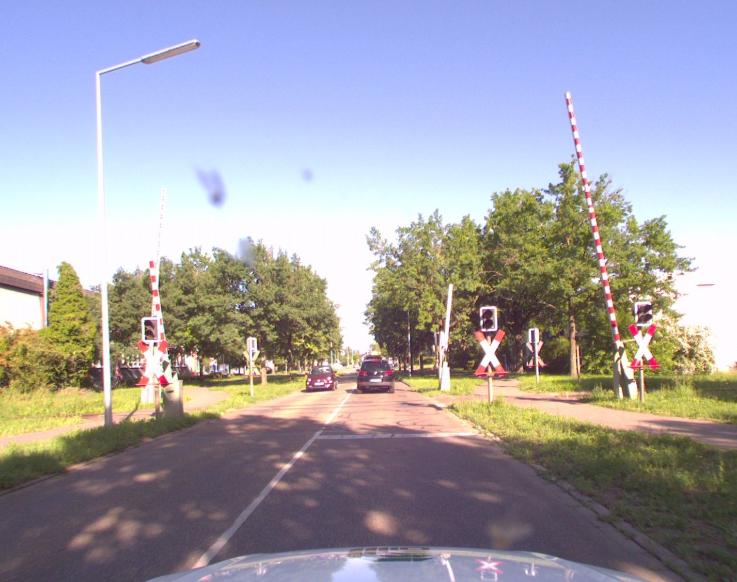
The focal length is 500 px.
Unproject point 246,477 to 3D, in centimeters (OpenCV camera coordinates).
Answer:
(-163, 245, 648)

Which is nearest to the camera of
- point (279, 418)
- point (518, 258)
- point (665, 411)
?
point (665, 411)

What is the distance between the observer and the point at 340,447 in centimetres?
855

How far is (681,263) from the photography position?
26385mm

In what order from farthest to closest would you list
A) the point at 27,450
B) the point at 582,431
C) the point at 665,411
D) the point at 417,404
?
the point at 417,404, the point at 665,411, the point at 27,450, the point at 582,431

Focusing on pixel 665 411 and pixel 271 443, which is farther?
pixel 665 411

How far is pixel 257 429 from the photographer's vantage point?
38.7ft

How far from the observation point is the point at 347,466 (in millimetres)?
6979

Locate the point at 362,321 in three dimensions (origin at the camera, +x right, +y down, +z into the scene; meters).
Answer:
(-0.48, 3.00, 48.54)

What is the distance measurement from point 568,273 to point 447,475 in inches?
855

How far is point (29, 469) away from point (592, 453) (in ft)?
27.3

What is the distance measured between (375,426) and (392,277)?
21.8 meters

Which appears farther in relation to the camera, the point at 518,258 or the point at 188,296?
the point at 188,296

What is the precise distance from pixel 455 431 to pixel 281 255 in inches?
1088

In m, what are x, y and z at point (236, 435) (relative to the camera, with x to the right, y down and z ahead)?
(-2.91, 3.16, 10.83)

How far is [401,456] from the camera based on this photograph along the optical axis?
7.61 metres

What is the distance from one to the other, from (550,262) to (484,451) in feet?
69.0

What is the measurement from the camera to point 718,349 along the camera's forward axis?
33.0 m

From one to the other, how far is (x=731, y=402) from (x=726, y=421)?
136 inches

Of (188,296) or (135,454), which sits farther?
(188,296)

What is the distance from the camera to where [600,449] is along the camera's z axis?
689cm

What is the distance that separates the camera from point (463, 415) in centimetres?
1255

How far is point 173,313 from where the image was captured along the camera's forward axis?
37.0 meters
